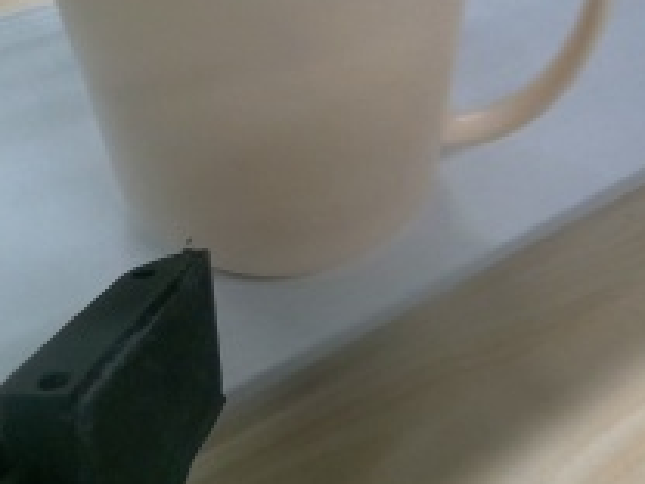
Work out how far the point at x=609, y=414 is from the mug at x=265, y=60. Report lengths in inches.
~4.9 inches

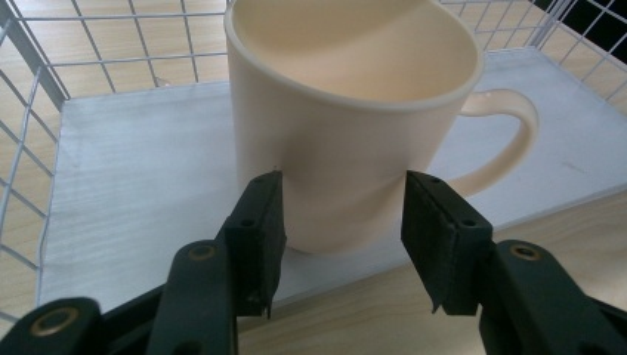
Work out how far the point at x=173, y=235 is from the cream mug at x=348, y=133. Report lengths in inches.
~4.2 inches

